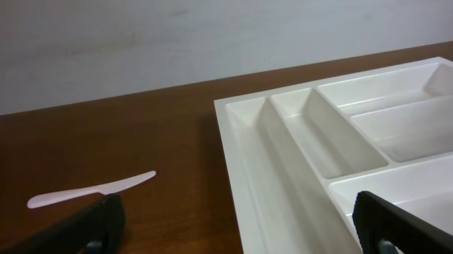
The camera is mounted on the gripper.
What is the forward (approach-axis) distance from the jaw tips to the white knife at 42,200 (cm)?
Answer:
about 18 centimetres
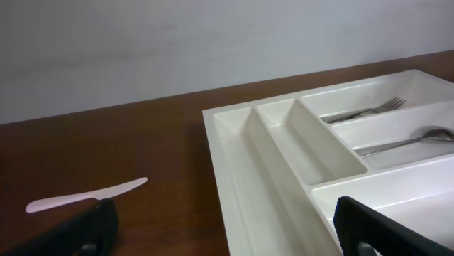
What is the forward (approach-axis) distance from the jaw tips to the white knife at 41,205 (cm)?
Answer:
about 18 centimetres
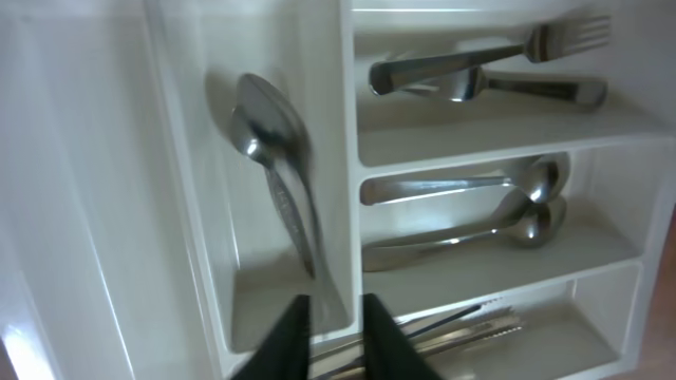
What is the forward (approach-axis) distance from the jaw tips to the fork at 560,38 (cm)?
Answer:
about 20 centimetres
